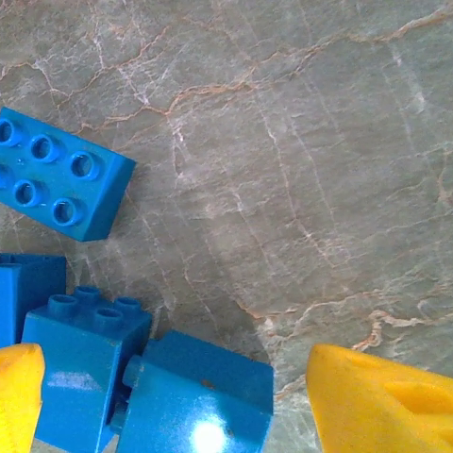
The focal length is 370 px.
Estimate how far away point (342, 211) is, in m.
0.119
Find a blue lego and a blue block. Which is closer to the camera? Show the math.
Blue lego: at (201, 398), depth ≈ 9.9 cm
Blue block: at (58, 178), depth ≈ 12.3 cm
Compare the depths: 9.9 < 12.3
Closer to the camera: blue lego
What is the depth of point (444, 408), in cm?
6.8
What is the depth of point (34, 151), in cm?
12.2
